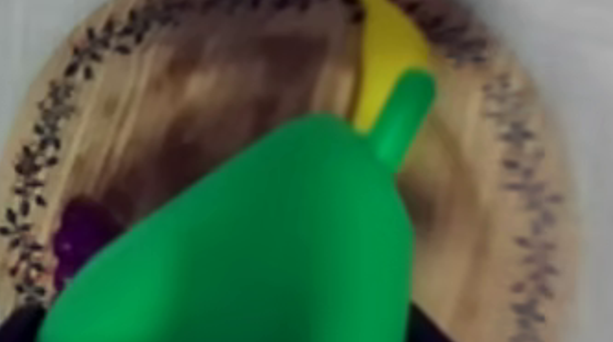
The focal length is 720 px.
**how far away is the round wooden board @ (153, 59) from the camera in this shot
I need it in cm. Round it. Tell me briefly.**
Roughly 36 cm from the viewpoint.

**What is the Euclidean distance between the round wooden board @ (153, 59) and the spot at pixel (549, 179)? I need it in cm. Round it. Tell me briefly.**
About 21 cm.

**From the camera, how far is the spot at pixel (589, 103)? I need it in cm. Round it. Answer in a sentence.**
It's roughly 35 cm from the lens.

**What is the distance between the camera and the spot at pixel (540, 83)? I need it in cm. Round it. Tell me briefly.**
Around 35 cm.

